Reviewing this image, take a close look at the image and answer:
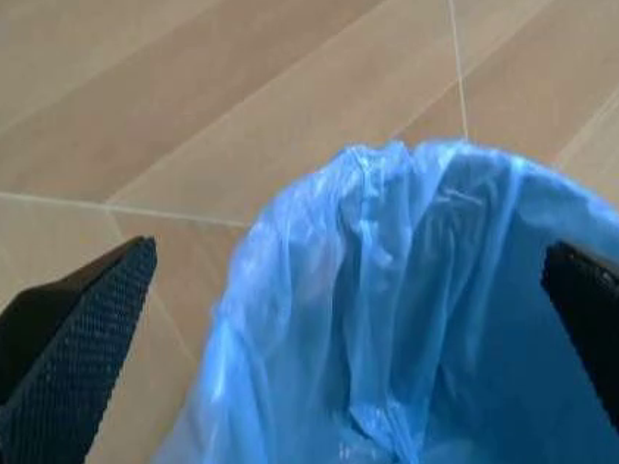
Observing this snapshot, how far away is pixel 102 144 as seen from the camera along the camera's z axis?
505mm

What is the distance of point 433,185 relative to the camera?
0.227 meters

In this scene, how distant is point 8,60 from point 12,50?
13mm

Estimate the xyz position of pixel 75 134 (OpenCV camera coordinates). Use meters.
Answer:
(-0.251, -0.079, 0.507)

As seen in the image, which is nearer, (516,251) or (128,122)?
(516,251)

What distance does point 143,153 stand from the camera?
0.504 meters

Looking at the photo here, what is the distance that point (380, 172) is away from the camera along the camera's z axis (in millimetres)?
221

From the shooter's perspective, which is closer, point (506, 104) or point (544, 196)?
point (544, 196)

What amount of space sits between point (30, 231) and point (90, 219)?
0.056 m

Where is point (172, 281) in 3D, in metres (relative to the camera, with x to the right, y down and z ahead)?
(-0.129, 0.035, 0.446)

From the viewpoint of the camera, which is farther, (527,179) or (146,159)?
(146,159)

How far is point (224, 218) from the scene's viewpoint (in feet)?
1.567

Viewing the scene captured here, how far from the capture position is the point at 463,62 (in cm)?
59.7

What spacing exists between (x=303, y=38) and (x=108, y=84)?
0.777ft

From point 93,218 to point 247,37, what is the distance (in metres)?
0.252

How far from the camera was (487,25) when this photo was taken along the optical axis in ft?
2.072

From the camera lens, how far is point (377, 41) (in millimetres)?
601
